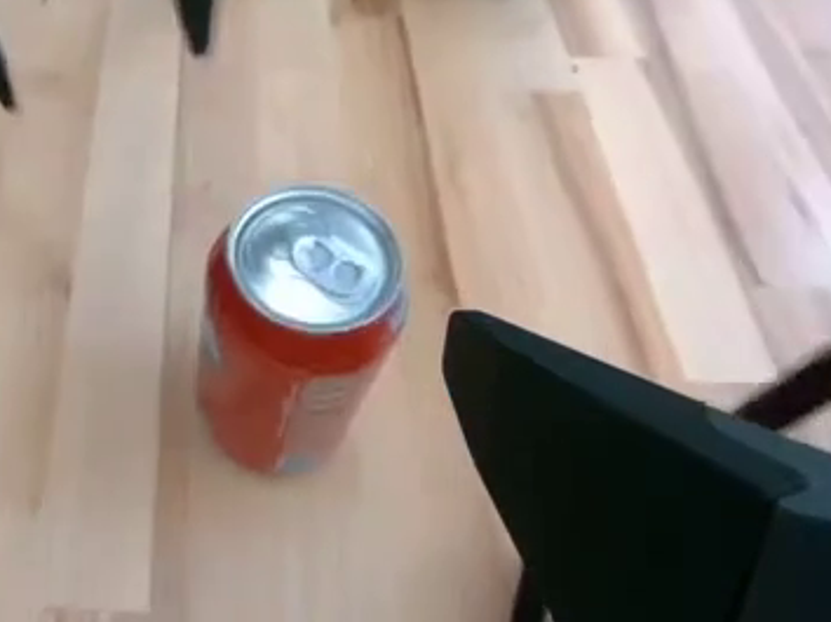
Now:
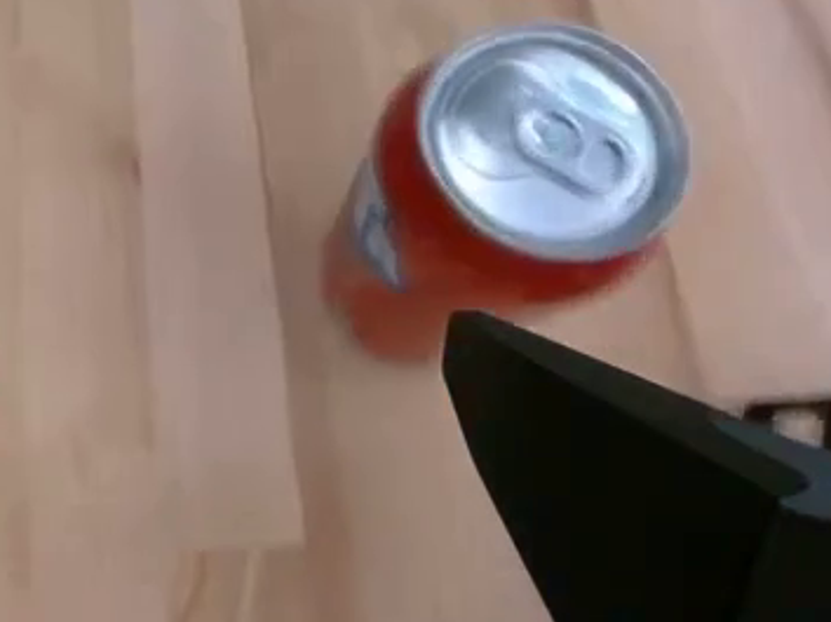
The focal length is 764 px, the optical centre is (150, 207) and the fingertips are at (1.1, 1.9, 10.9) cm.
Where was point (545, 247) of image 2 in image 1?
[307, 327]
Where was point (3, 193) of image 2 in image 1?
out of view
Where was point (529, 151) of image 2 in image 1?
[300, 267]
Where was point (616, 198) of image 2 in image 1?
[356, 297]
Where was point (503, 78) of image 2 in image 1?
[287, 219]
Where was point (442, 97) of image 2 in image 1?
[245, 231]
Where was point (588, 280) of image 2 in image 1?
[345, 358]
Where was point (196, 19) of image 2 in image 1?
[136, 190]
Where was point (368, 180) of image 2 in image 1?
[207, 297]
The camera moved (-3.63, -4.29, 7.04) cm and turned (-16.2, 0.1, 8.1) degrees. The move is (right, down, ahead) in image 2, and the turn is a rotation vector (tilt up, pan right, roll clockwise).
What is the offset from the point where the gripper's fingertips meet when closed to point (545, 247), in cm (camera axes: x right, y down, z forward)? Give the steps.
In image 1: (307, 327)
Lens distortion: small
Corrected for the turn = (307, 327) rotated by (16.2, -0.1, -8.1) degrees = (306, 87)
Parallax in x = 306 - 545 = -239 px
Pixels from centre = 306 - 150 = 156 px
Depth = (focal length * move right - pixels from centre * move ahead) / parallax = (764 * (-3.63) - 156 * 7.04) / (-239) = (-2773.32 - 1098.24) / (-239) = -3871.56 / (-239) = 16.2 cm
Right of the camera = (x - centre x) * depth / focal length = (545 - 150) * 16.2 / 764 = 8.4 cm
Down from the camera = (y - centre y) * depth / focal length = (247 - 207) * 16.2 / 764 = 0.8 cm
Offset = (right, down, depth) - fingertips = (8.4, 0.8, 16.2) - (1.1, 1.9, 10.9) = (7.3, -1.1, 5.3) cm
Would closing now pinch that exact spot? no
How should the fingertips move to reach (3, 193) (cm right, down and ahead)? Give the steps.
In image 1: out of view, so can't triangulate
Estimated depth ~ 29.7 cm
Right of the camera = (x - centre x) * depth / focal length = (3 - 150) * 29.7 / 764 = -5.7 cm
Down from the camera = (y - centre y) * depth / focal length = (193 - 207) * 29.7 / 764 = -0.5 cm
Offset = (right, down, depth) - fingertips = (-5.7, -0.5, 29.7) - (1.1, 1.9, 10.9) = (-6.8, -2.4, 18.8) cm
Would closing now pinch that exact spot? no
